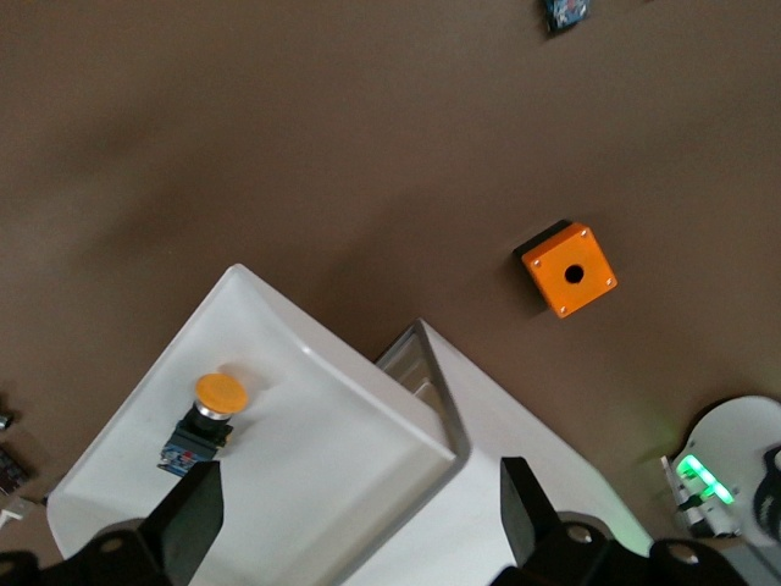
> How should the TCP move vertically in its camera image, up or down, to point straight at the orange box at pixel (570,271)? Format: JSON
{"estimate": "up"}
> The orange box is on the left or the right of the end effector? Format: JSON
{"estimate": "right"}
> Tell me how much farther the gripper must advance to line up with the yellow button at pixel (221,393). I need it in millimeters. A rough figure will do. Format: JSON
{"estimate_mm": 180}
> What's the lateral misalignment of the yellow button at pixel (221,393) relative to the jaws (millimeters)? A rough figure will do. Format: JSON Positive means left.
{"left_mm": 114}
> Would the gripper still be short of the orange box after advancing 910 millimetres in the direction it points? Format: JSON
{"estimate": false}
